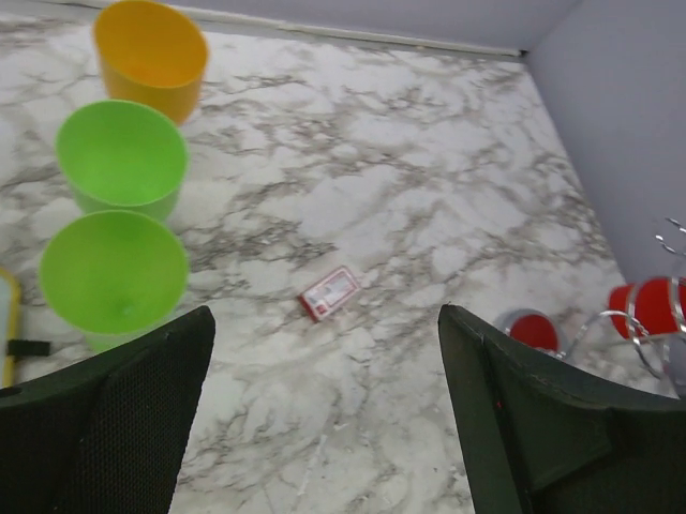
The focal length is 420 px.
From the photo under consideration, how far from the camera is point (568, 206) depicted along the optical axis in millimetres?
761

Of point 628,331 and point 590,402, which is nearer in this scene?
point 590,402

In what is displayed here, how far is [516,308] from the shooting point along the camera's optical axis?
0.620 meters

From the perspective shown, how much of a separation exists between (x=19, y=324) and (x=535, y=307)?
0.637 m

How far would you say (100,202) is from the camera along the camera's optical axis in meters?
0.268

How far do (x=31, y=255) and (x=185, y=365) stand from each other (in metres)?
0.363

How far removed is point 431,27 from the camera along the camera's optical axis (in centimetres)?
73.4

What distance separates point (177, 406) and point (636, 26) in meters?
0.941

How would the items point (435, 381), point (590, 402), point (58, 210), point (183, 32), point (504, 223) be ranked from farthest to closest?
point (504, 223), point (435, 381), point (58, 210), point (183, 32), point (590, 402)

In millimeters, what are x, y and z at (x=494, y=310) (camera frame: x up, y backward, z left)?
(-68, -603, -212)

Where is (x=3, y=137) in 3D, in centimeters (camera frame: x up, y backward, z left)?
(12.3, -40.7, 33.6)

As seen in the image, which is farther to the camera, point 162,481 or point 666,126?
point 666,126

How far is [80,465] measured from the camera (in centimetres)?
7.3

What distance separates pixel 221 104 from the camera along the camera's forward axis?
52.4 centimetres

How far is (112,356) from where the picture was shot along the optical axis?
3.78 inches

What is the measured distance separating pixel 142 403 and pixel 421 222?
534mm

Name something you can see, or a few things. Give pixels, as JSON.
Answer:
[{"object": "red glass", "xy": [649, 305]}]

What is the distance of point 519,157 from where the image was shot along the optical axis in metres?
0.747
